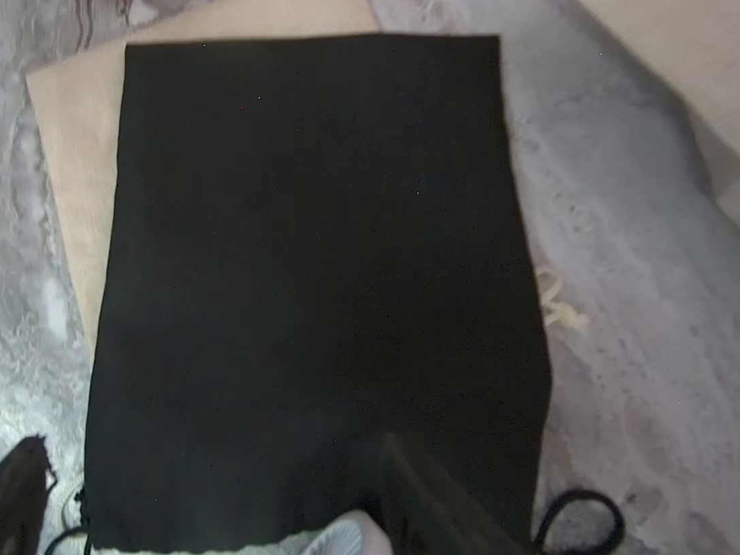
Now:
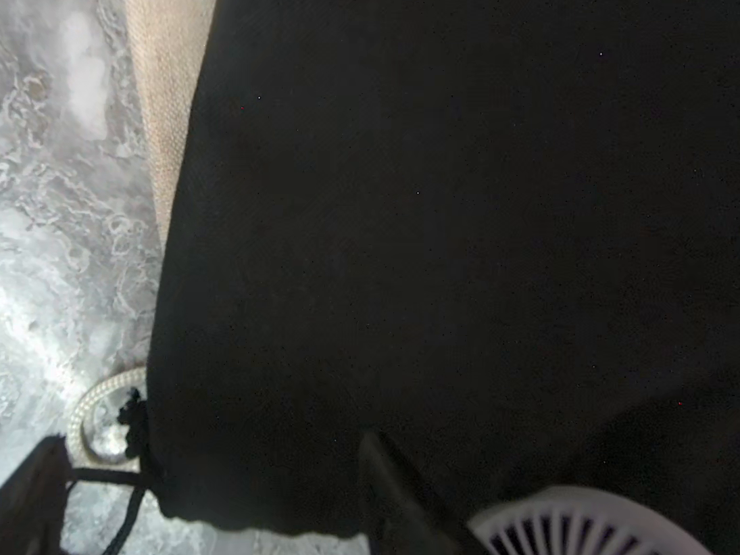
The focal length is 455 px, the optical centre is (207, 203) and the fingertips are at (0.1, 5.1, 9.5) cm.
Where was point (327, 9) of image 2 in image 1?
[156, 261]
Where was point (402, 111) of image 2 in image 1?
[202, 302]
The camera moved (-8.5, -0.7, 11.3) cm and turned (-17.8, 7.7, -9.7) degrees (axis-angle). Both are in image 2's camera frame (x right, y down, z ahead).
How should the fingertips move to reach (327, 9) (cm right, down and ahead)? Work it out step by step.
In image 1: (156, 261)
Lens distortion: small
Without the rotation = (156, 261) rotated by (17.8, -7.7, 9.7) degrees = (94, 103)
Shift in x = 94 - 327 = -233 px
Pixels from centre = 94 - 207 = -113 px
Depth = (focal length * move right - pixels from centre * move ahead) / shift = (455 * (-8.5) - (-113) * 11.3) / (-233) = (-3867.5 - (-1276.9)) / (-233) = -2590.6 / (-233) = 11.1 cm
Right of the camera: about 2.9 cm
Down from the camera: about -4.4 cm
From the fingertips = (right, down, depth) - fingertips = (2.9, -4.4, 11.1) - (0.1, 5.1, 9.5) = (2.8, -9.5, 1.6) cm
Would the fingertips close on that exact spot? no
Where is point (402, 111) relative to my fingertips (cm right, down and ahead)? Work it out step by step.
In image 1: (202, 302)
Lens distortion: small
Without the rotation = (202, 302) rotated by (17.8, -7.7, 9.7) degrees = (136, 152)
Shift in x = 136 - 402 = -266 px
Pixels from centre = 136 - 207 = -71 px
Depth = (focal length * move right - pixels from centre * move ahead) / shift = (455 * (-8.5) - (-71) * 11.3) / (-266) = (-3867.5 - (-802.3)) / (-266) = -3065.2 / (-266) = 11.5 cm
Right of the camera = (x - centre x) * depth / focal length = (402 - 207) * 11.5 / 455 = 4.9 cm
Down from the camera = (y - centre y) * depth / focal length = (111 - 203) * 11.5 / 455 = -2.3 cm
From the fingertips = (right, down, depth) - fingertips = (4.9, -2.3, 11.5) - (0.1, 5.1, 9.5) = (4.8, -7.4, 2.0) cm
Would the fingertips close on that exact spot? no
